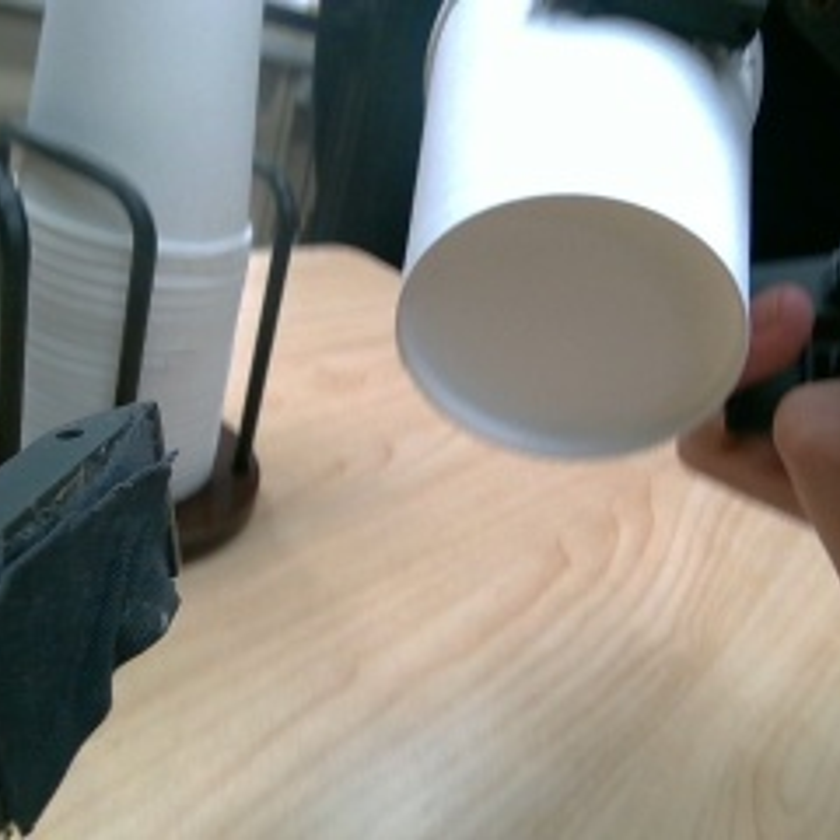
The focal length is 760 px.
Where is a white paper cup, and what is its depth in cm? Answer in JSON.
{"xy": [572, 334], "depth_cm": 11.8}
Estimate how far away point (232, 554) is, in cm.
28.0
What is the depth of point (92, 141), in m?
0.211
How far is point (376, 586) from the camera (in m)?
0.289
